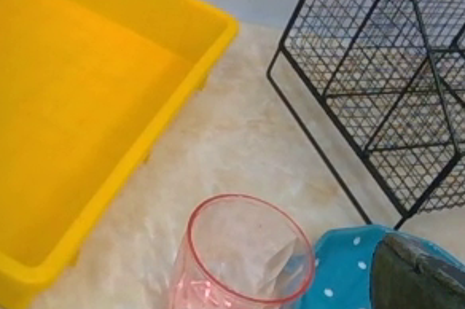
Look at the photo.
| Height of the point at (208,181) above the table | 0.0 inches |
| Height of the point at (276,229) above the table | 3.2 inches |
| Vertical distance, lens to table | 15.8 inches |
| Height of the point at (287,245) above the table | 3.1 inches |
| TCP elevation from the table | 11.3 inches |
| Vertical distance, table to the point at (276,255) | 2.7 inches |
